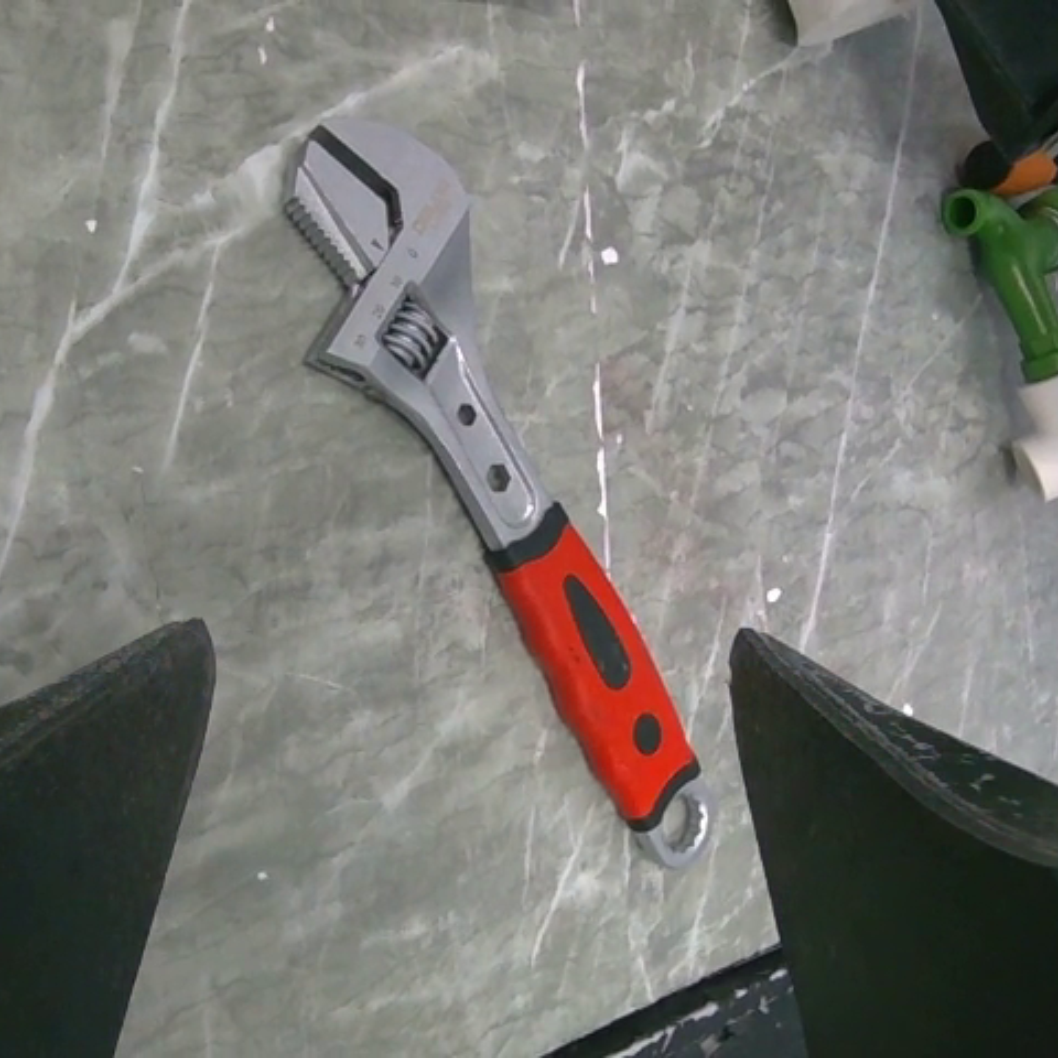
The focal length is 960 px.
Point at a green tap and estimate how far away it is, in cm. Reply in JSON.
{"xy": [1043, 236], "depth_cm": 44.4}
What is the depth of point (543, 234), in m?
0.302
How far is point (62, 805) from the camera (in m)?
0.099
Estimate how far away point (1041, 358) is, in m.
0.446
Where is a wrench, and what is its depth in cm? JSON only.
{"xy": [375, 197], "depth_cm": 25.0}
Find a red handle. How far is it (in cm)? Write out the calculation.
Position in the image: (583, 638)
Edge pixels: (551, 691), (645, 646)
Apparent span = sqrt((645 - 551)**2 + (691 - 646)**2) = 104 px
Physical span ~ 3.4 cm
Distance = focal length * physical span / apparent span = 960 * 3.4 / 104 = 31.4 cm
